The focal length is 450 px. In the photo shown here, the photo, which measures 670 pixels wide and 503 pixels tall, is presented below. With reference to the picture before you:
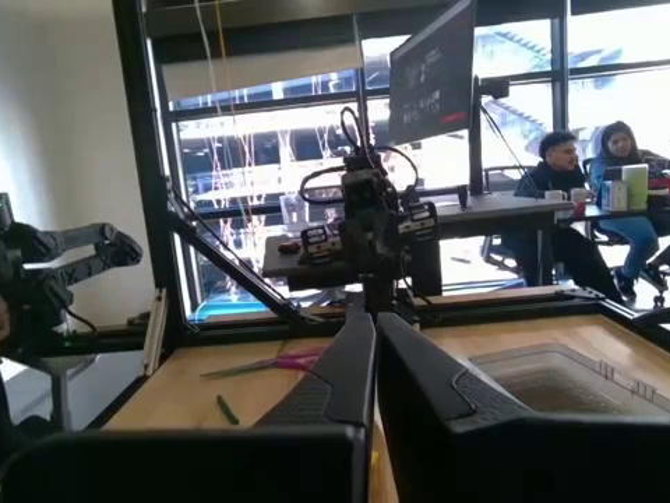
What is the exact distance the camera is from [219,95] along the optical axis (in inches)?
135.48

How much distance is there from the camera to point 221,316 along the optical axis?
2.882 ft

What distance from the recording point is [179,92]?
11.235 ft

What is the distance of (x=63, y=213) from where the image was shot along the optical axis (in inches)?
114.49

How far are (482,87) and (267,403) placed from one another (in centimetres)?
123.0

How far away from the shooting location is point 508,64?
344.1cm

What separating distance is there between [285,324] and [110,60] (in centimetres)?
310.6

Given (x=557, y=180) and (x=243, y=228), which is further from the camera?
(x=243, y=228)

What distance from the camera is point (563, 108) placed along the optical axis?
3.44 metres

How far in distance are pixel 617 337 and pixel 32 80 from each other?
3.17 metres

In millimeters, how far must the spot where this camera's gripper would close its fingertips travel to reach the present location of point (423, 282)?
1009

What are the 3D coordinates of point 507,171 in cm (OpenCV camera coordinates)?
(131.8, -61.4, 347.2)

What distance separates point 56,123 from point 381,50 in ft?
7.25

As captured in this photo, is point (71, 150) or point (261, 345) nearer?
point (261, 345)

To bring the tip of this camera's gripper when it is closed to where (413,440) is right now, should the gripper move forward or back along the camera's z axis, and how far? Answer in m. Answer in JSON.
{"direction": "back", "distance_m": 0.038}

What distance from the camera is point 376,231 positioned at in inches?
22.37

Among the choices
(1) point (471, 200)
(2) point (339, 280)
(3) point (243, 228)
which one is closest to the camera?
(2) point (339, 280)

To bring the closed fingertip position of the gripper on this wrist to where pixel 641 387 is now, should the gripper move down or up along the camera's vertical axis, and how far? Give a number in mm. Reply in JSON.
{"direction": "down", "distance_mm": 135}

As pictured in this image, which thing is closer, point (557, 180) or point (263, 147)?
point (557, 180)

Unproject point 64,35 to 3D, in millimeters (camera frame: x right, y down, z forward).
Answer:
(-1717, -1370, 2832)

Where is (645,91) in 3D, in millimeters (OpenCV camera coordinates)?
(2306, -1187, 3358)

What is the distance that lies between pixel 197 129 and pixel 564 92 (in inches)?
111.47

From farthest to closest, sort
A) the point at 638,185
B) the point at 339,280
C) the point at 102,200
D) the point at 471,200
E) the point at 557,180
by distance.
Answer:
the point at 102,200
the point at 557,180
the point at 638,185
the point at 471,200
the point at 339,280

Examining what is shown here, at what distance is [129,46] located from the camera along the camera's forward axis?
70.7cm

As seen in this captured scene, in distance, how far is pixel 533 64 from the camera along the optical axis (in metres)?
3.42

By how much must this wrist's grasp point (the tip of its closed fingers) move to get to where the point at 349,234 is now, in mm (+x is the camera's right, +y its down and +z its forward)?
(9, -41, 467)

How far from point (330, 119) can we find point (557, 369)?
3071 mm
